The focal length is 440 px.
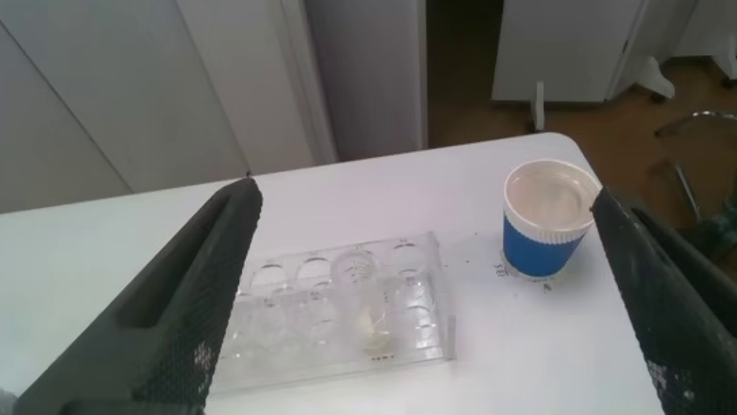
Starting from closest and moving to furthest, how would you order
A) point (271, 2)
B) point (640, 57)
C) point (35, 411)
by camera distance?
point (35, 411) → point (271, 2) → point (640, 57)

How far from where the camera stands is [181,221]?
1.565 feet

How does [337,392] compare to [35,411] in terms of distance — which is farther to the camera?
[337,392]

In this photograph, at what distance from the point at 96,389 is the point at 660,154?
165.5 centimetres

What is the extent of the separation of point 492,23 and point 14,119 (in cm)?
177.2

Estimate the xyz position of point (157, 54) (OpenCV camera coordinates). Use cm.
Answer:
(-53.6, -38.9, 115.0)

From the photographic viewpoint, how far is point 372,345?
0.34 meters

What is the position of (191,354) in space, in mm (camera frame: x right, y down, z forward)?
(-33, 28, 84)

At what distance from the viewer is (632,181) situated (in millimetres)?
1321

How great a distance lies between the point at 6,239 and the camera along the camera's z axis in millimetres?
488

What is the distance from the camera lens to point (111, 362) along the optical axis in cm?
7.1

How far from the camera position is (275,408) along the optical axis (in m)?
0.34

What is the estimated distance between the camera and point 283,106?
1062 millimetres

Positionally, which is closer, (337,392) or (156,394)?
(156,394)

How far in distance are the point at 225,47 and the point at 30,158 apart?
2.274ft

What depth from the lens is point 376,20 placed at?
1019 millimetres

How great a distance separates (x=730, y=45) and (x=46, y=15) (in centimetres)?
213.4

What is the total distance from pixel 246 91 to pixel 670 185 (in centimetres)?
126.2

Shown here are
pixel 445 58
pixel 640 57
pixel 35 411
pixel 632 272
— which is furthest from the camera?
pixel 445 58

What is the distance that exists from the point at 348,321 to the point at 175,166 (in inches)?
50.56

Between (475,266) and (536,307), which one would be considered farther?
(475,266)

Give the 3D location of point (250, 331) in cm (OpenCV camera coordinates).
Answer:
(-9.8, 10.4, 37.0)

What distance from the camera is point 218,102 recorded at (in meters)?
1.24
